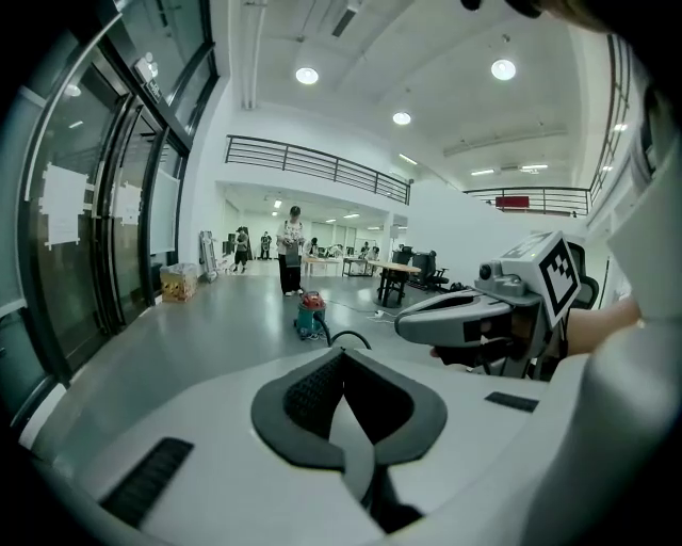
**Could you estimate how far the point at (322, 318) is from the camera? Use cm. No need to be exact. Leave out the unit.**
174

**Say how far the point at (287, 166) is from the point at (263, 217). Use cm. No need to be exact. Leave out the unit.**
439

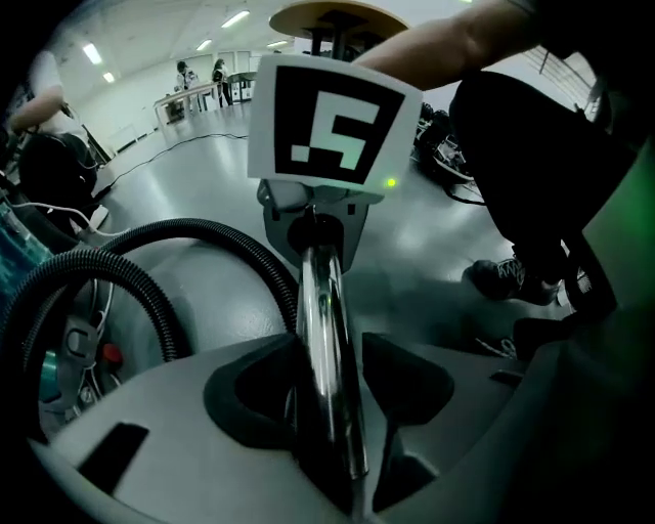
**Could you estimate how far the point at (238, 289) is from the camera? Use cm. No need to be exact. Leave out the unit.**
22

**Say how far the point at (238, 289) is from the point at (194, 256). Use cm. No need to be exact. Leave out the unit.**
12

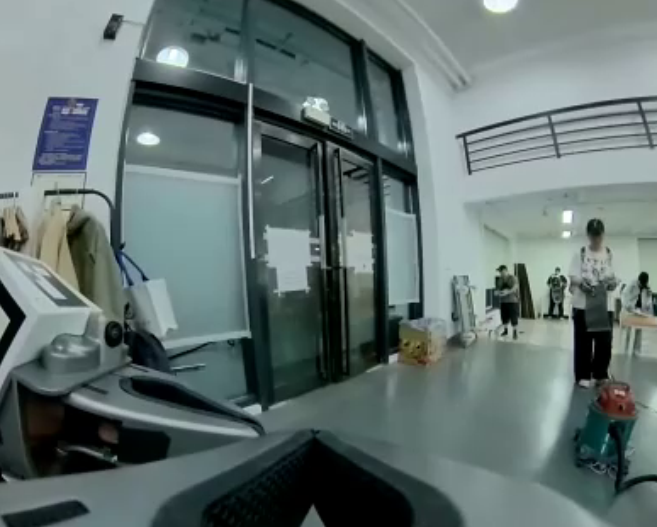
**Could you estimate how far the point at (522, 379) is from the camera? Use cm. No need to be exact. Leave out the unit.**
216

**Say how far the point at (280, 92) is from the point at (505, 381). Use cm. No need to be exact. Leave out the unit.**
371

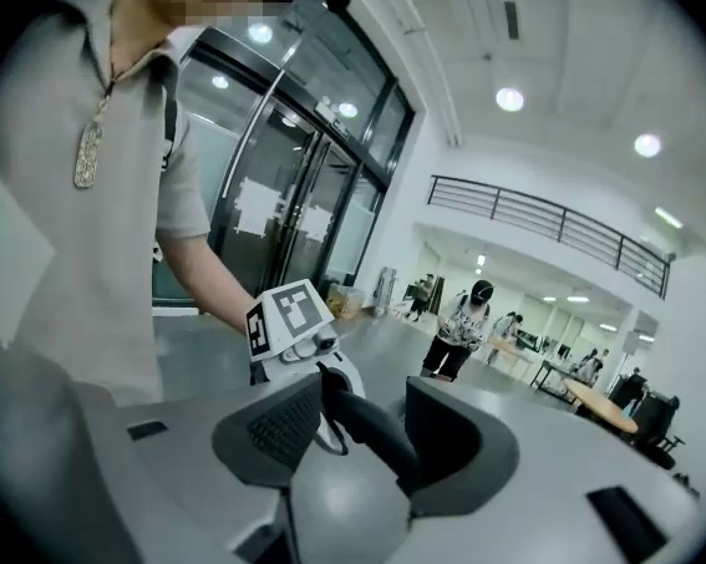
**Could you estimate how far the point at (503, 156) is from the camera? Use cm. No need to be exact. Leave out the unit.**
325

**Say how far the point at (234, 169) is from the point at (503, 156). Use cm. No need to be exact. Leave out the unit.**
540

